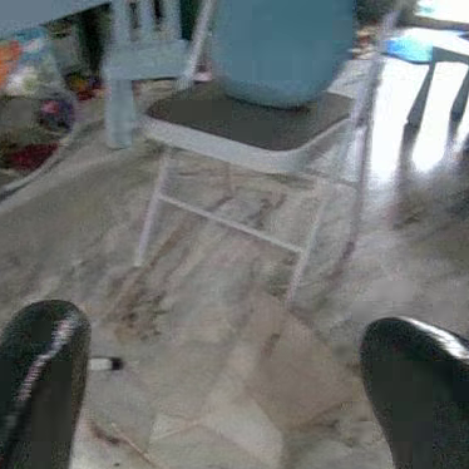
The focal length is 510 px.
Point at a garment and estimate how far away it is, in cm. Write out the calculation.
Location: (280, 53)
Edge pixels: (212, 53), (347, 53)
Apparent size = 347 − 212 = 135 px
Real size ≈ 25.4 cm
Depth = focal length × real size / apparent size = 510 × 25.4 / 135 = 96.0 cm
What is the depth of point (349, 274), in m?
1.19
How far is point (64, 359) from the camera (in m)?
0.08
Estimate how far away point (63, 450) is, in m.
0.09
